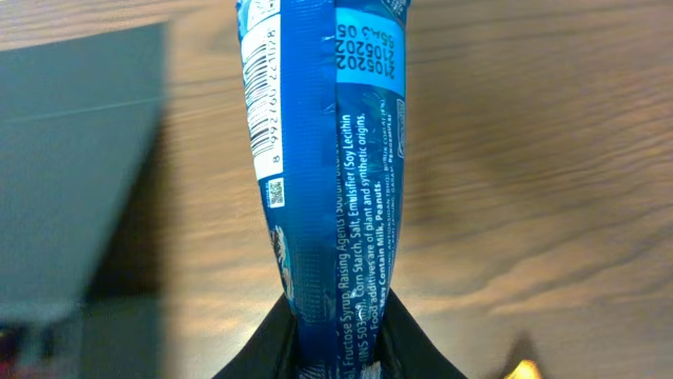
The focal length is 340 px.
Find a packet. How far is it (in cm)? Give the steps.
Position in the image: (323, 45)
Edge pixels: (260, 188), (402, 188)
Size in the image = 402 − 260 = 142 px
True size ≈ 3.3 cm
Distance = focal length × true size / size in the image = 340 × 3.3 / 142 = 7.9 cm
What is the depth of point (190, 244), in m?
0.283
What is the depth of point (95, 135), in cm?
31.5
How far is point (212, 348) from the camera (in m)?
0.266
